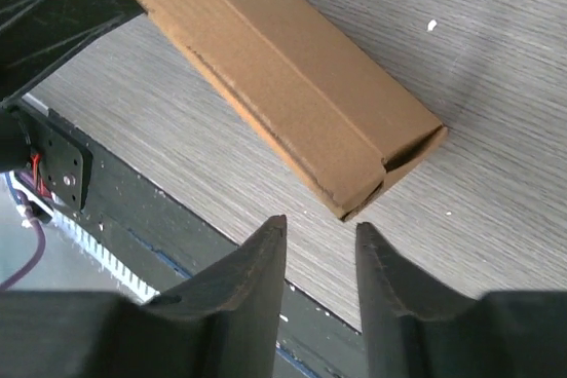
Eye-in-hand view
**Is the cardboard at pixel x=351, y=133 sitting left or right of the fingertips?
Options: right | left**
right

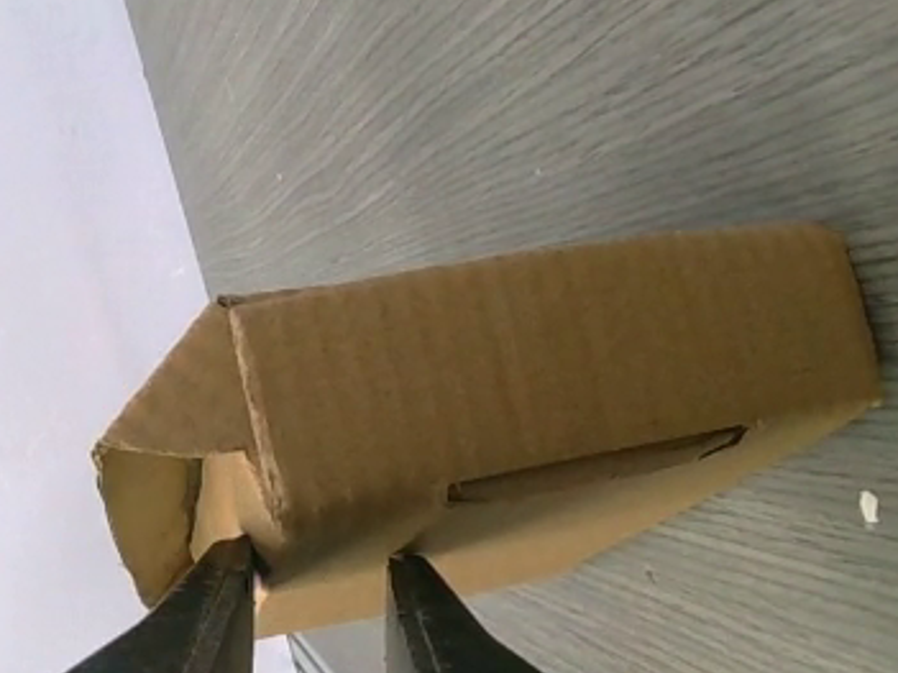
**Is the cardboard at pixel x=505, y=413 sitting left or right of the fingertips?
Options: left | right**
right

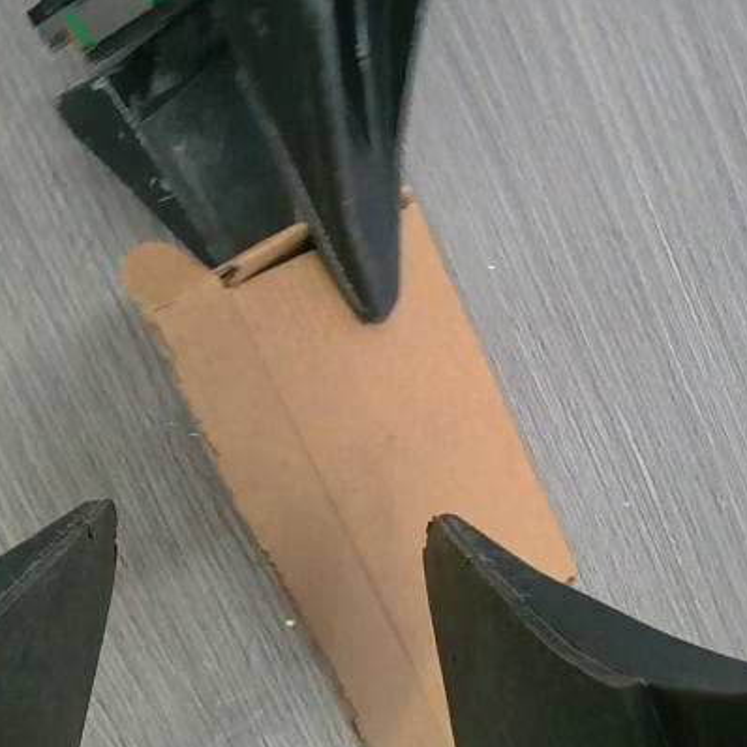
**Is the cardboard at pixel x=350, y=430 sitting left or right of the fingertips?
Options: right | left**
right

